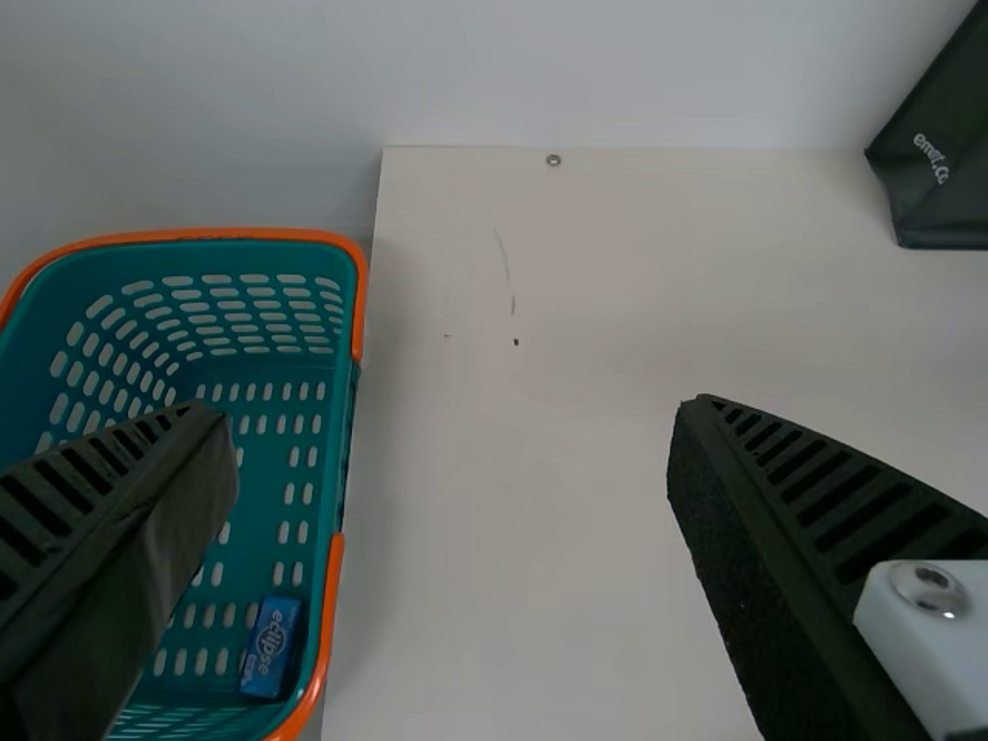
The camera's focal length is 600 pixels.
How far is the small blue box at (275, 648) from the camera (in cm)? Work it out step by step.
Actual size ≈ 3.7 cm
Edge pixels: (249, 642), (290, 652)
Size in pixels = √((290 - 249)² + (652 - 642)²) = 42 px
Distance = focal length × actual size / size in pixels = 600 × 3.7 / 42 = 52.9 cm
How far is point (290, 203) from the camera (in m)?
0.673
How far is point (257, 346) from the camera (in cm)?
62.1
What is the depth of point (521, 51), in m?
0.517
